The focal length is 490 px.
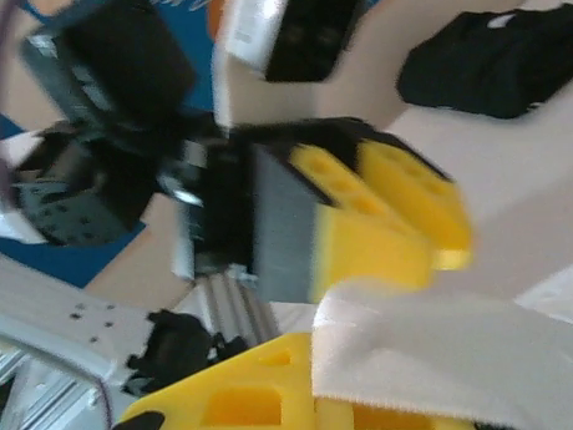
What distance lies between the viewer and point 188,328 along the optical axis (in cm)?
49.6

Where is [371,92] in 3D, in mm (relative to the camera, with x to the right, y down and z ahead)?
(137, -195, 767)

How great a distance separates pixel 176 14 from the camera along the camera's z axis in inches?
25.73

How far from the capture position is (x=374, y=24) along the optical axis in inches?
28.58

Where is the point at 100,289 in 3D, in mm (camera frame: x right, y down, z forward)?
(-292, 117, 792)

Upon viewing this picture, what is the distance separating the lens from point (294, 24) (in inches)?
7.04

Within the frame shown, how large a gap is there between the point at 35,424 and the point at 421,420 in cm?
100.5

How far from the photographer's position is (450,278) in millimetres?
467

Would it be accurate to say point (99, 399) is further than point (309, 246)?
Yes

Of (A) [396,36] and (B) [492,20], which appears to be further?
(A) [396,36]

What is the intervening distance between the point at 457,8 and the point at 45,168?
68.8 cm

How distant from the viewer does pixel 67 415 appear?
83.1cm

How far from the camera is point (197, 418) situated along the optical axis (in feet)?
0.215

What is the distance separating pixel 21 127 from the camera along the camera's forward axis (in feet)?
2.182

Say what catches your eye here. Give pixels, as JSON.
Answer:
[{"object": "t-shirt", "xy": [476, 364]}]

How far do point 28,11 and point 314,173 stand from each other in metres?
0.604

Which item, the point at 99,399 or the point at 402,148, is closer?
the point at 402,148

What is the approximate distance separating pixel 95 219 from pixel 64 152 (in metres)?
0.044
